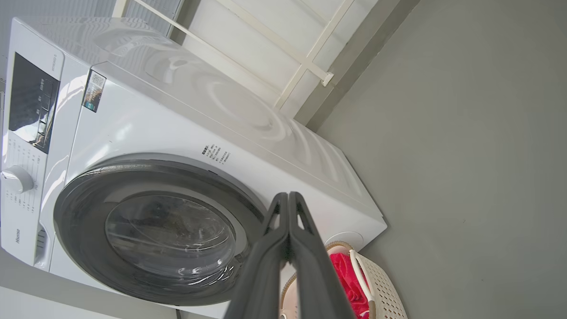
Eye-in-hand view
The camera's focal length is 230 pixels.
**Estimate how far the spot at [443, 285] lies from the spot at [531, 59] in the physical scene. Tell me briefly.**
The distance is about 55.4 cm.

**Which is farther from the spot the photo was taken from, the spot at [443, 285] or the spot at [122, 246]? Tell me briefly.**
My answer is the spot at [122, 246].

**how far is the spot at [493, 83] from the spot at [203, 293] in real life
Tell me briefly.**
It comes to 93.7 cm.

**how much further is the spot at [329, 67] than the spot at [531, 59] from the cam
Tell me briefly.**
91.1 cm behind.

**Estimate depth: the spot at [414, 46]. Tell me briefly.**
It's about 97.9 cm away.

